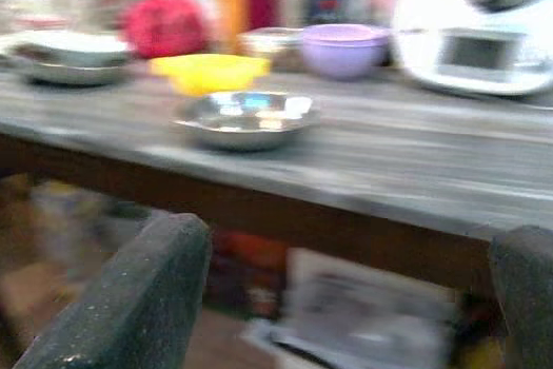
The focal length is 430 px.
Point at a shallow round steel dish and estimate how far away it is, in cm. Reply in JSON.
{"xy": [226, 120], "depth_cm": 51.3}
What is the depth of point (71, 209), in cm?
106.6
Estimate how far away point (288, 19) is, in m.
0.99
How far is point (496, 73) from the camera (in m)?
0.64
